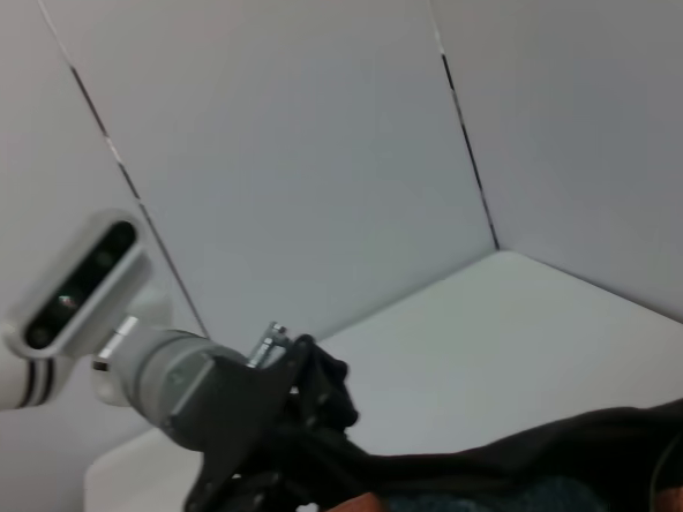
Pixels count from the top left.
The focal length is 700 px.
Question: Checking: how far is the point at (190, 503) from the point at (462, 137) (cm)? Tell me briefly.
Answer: The distance is about 69.4 centimeters.

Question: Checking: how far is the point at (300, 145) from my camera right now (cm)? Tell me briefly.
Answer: It's 81.3 centimeters away.

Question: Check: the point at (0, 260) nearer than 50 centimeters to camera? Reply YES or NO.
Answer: NO

